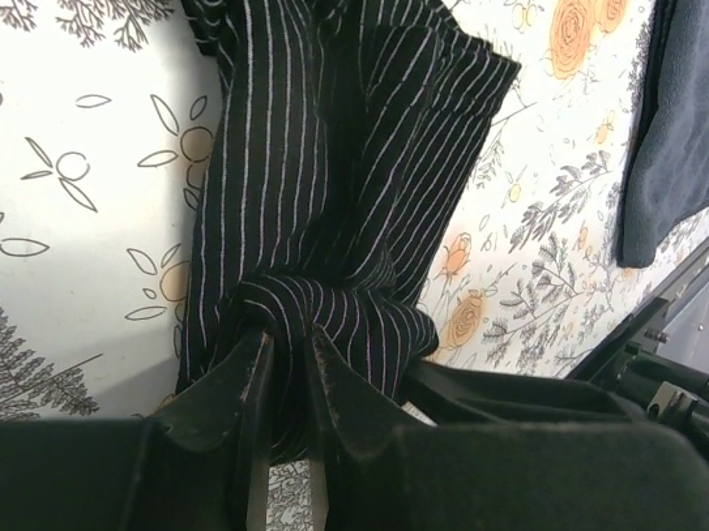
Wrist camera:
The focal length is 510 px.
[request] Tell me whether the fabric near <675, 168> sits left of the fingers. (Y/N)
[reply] N
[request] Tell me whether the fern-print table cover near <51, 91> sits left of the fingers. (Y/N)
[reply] Y
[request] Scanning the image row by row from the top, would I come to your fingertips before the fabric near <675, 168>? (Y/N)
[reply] N.
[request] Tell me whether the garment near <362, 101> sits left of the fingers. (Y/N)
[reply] N
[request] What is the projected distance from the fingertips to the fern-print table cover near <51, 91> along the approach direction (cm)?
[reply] About 1.5 cm.
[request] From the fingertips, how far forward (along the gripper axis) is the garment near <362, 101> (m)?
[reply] Something like 0.041 m.
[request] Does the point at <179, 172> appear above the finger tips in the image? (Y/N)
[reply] Y.
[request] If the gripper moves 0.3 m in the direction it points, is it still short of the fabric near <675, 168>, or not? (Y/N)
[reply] N
